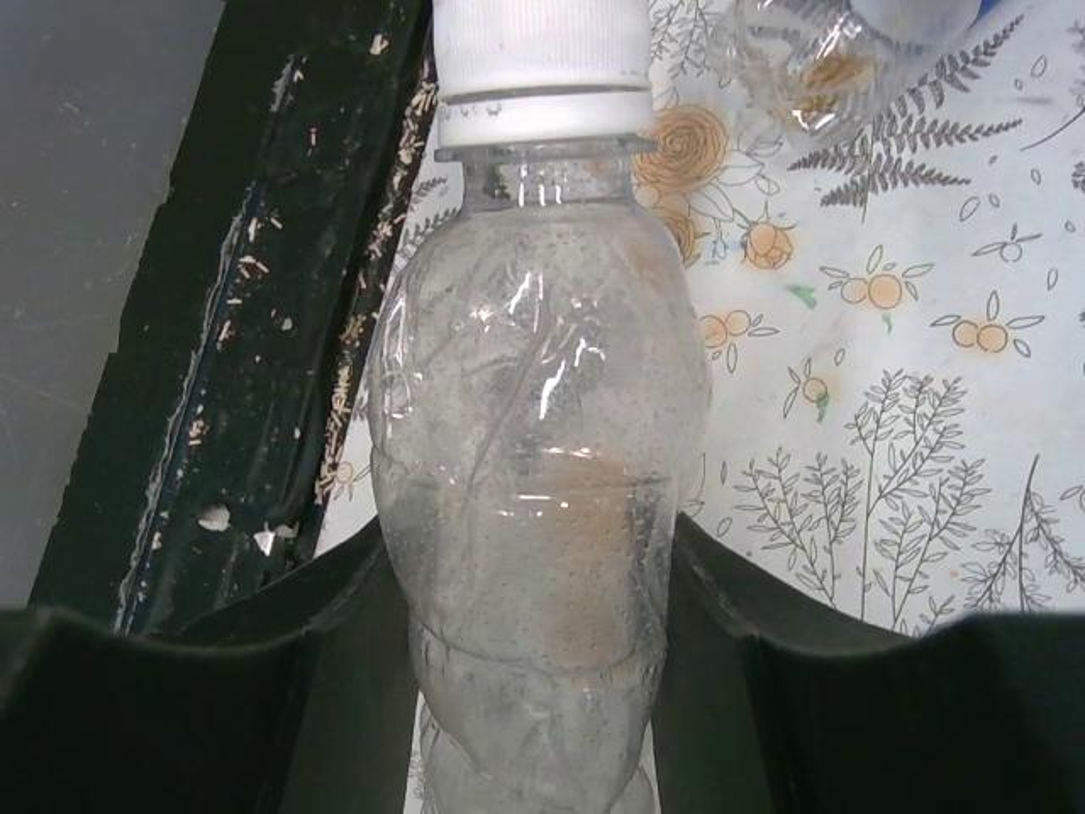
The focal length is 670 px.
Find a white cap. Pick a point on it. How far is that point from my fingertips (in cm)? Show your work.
Where the fingertips would meet: at (536, 500), depth ~ 14.9 cm
White cap: at (529, 68), depth ~ 8.1 cm
Forward = object depth - fingertip depth = 8.1 - 14.9 = -6.8 cm
Right of the fingertips ~ 0.0 cm
Down from the fingertips ~ -6.2 cm
Straight-line distance = sqrt(forward**2 + right**2 + down**2) = sqrt((-6.8)**2 + 0.0**2 + (-6.2)**2) = 9.2 cm
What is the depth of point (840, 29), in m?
0.25
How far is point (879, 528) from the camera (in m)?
0.22
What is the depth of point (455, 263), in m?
0.09
